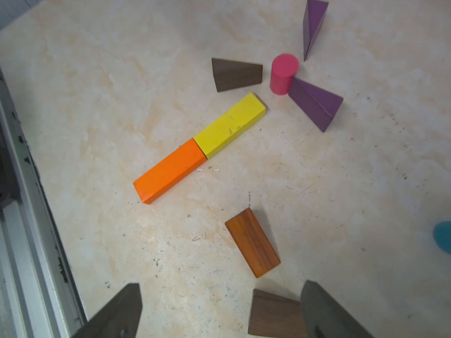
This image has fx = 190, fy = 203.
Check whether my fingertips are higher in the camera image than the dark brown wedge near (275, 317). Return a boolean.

True.

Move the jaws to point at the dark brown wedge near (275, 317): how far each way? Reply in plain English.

The offset is 4.5 cm to the right and 9.4 cm down.

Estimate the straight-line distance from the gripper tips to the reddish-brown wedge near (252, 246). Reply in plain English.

approx 10.1 cm

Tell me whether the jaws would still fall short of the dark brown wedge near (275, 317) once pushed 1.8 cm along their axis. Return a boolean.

true

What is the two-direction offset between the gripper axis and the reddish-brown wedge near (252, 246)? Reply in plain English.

Aligning the claw with the reddish-brown wedge near (252, 246) in the tool frame takes 2.8 cm to the right and 5.4 cm down.

